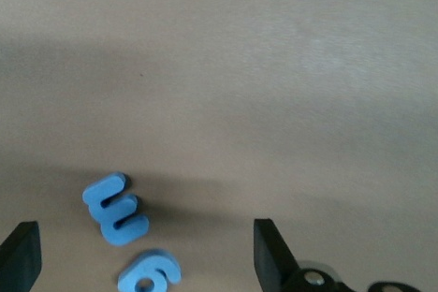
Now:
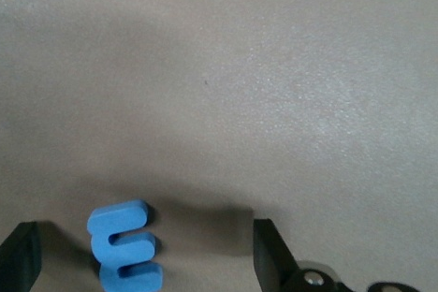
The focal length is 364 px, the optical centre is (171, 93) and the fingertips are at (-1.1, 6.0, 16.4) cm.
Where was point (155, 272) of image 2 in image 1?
[142, 220]
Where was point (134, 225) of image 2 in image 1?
[116, 190]
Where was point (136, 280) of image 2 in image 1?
[128, 229]
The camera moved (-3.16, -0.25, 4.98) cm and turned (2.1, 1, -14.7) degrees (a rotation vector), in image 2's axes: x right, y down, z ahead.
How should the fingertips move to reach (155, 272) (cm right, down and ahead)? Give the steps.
Match in image 1: (142, 220)
Lens distortion: small
Corrected for the turn = (142, 220) rotated by (-2.1, -1, 14.7) degrees = (102, 223)
Parallax in x = 102 − 155 = -53 px
Pixels from centre = 102 − 171 = -69 px
Depth = (focal length × move right − pixels from centre × move ahead) ÷ parallax = (364 × (-3.16) − (-69) × 4.98) ÷ (-53) = (-1150.24 − (-343.62)) ÷ (-53) = -806.62 ÷ (-53) = 15.2 cm
Right of the camera = (x − centre x) × depth ÷ focal length = (155 − 171) × 15.2 ÷ 364 = -0.7 cm
Down from the camera = (y − centre y) × depth ÷ focal length = (272 − 93) × 15.2 ÷ 364 = 7.5 cm
Offset = (right, down, depth) − fingertips = (-0.7, 7.5, 15.2) − (-1.1, 6.0, 16.4) = (0.4, 1.5, -1.2) cm
Between the fingers? maybe
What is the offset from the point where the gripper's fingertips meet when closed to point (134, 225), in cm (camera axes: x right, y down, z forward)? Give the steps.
Match in image 1: (116, 190)
Lens distortion: small
Corrected for the turn = (116, 190) rotated by (-2.1, -1, 14.7) degrees = (84, 186)
Parallax in x = 84 − 134 = -50 px
Pixels from centre = 84 − 171 = -87 px
Depth = (focal length × move right − pixels from centre × move ahead) ÷ parallax = (364 × (-3.16) − (-87) × 4.98) ÷ (-50) = (-1150.24 − (-433.26)) ÷ (-50) = -716.98 ÷ (-50) = 14.3 cm
Right of the camera = (x − centre x) × depth ÷ focal length = (134 − 171) × 14.3 ÷ 364 = -1.5 cm
Down from the camera = (y − centre y) × depth ÷ focal length = (225 − 93) × 14.3 ÷ 364 = 5.2 cm
Offset = (right, down, depth) − fingertips = (-1.5, 5.2, 14.3) − (-1.1, 6.0, 16.4) = (-0.4, -0.8, -2.1) cm
Between the fingers? yes
